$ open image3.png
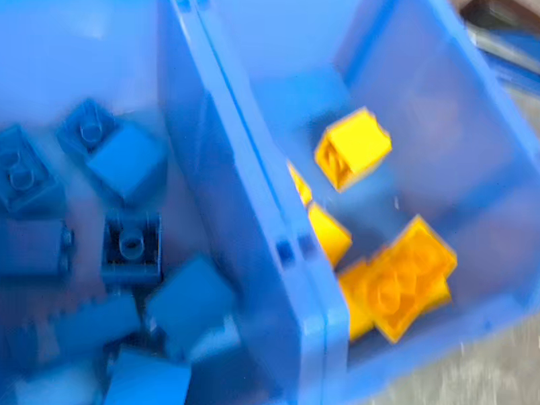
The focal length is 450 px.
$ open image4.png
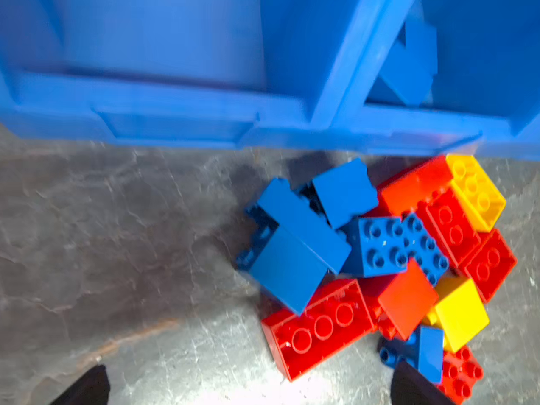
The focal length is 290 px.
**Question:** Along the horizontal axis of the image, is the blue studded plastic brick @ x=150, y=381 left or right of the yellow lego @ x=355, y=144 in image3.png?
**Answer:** left

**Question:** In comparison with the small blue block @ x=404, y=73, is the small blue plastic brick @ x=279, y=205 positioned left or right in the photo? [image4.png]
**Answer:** left

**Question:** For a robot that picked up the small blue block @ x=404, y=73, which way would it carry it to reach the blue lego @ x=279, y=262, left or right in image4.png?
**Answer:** left

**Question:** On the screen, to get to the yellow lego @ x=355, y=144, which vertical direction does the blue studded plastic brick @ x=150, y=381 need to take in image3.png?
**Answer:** up

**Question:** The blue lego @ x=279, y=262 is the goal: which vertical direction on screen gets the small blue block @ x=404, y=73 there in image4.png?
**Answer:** down

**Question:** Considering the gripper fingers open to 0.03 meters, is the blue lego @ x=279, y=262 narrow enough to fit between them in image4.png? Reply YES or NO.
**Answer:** NO

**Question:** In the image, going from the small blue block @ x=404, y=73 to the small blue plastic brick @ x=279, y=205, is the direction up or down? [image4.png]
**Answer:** down

